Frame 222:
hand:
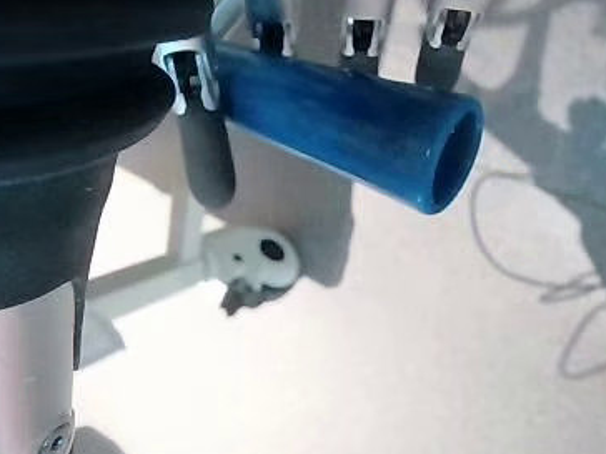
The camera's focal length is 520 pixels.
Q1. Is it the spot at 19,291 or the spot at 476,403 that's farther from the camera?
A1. the spot at 476,403

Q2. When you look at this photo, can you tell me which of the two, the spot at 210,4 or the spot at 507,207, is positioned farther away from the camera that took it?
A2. the spot at 507,207

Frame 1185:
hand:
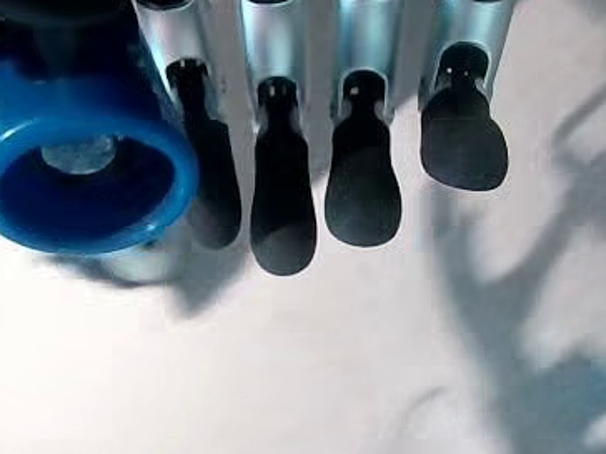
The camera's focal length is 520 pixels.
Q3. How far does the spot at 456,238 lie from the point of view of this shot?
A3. 31.1 centimeters

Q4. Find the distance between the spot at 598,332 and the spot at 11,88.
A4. 27.6 centimeters

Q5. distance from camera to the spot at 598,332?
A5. 26.2 centimeters

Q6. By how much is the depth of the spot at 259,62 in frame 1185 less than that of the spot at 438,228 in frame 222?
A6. 37.0 centimeters

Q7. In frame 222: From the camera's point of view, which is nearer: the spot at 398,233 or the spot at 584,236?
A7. the spot at 584,236

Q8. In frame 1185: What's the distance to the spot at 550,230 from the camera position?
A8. 28.5 centimeters

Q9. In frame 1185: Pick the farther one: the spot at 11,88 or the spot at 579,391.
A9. the spot at 579,391

